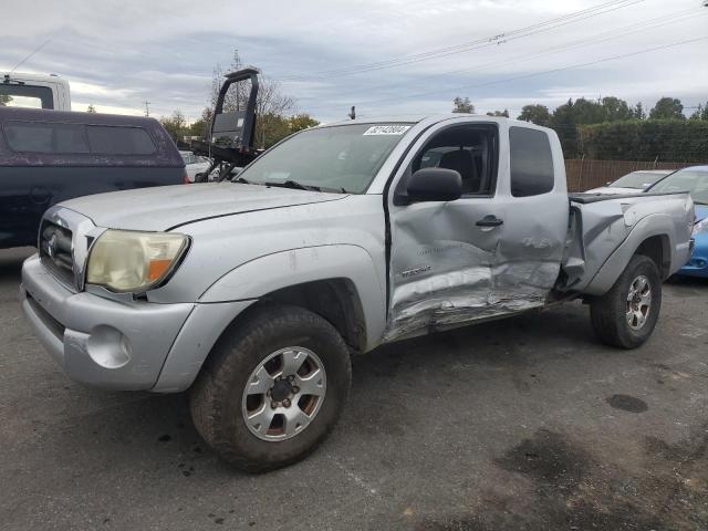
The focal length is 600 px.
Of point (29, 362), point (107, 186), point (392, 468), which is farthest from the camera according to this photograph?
point (107, 186)

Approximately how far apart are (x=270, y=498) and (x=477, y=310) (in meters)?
1.83

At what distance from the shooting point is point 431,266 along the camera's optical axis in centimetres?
351

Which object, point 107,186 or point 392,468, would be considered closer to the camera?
point 392,468

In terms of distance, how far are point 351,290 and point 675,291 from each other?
5.88m

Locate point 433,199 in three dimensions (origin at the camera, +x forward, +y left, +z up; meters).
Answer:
(3.25, -0.43, 0.36)

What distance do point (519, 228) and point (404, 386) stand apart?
131 cm

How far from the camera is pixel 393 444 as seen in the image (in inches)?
128

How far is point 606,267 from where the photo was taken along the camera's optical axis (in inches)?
181

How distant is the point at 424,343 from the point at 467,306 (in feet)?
4.11

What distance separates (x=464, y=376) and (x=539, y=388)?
52 cm

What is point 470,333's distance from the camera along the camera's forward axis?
17.4ft

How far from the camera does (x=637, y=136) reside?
3028 cm

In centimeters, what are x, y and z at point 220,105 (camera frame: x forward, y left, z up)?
(926, 206, 247)

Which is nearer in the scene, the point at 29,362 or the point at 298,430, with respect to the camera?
the point at 298,430

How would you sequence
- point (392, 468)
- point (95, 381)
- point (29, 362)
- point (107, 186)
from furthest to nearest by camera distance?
point (107, 186), point (29, 362), point (392, 468), point (95, 381)

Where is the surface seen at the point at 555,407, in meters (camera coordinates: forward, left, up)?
(3.82, -1.29, -0.91)

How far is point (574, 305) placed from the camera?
646 cm

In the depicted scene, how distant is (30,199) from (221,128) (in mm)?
3343

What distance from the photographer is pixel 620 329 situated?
15.8ft

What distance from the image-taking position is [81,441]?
3.15 m

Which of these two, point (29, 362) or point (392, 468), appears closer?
point (392, 468)

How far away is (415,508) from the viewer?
2.67 meters
